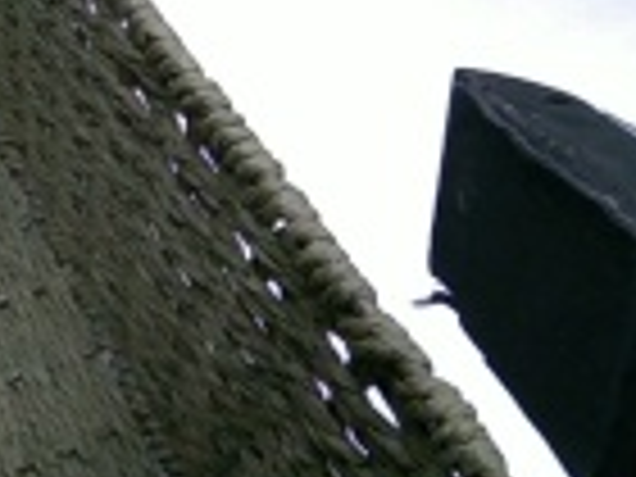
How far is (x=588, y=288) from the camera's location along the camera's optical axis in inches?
3.51

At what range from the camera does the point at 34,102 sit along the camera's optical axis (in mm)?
258

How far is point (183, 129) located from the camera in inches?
7.19

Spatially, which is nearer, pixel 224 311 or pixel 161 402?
pixel 224 311

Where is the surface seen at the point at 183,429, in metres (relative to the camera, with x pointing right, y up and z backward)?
(-0.032, -0.044, -0.234)

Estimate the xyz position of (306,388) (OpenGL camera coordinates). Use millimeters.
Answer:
(-3, -25, -171)

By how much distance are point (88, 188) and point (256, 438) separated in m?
0.08

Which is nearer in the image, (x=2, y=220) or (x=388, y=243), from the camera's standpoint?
(x=2, y=220)

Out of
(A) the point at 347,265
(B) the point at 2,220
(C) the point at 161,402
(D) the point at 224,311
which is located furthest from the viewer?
(B) the point at 2,220

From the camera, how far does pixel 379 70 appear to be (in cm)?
36.6

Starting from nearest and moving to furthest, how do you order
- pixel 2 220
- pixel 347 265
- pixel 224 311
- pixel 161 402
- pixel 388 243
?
pixel 347 265 < pixel 224 311 < pixel 161 402 < pixel 2 220 < pixel 388 243

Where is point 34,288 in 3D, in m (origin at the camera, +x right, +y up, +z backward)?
(-0.081, -0.015, -0.274)

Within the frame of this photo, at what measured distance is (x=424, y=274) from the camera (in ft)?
1.02

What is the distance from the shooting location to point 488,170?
0.10 metres

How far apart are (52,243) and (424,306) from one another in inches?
4.35

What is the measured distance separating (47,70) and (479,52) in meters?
0.19

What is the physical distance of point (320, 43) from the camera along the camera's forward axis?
370 mm

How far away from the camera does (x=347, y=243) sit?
314mm

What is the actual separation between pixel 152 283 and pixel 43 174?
0.07 m

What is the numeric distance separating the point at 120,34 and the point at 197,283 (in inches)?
2.05

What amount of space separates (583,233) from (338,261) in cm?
6.9

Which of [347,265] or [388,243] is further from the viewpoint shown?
[388,243]

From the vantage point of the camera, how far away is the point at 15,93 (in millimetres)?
271
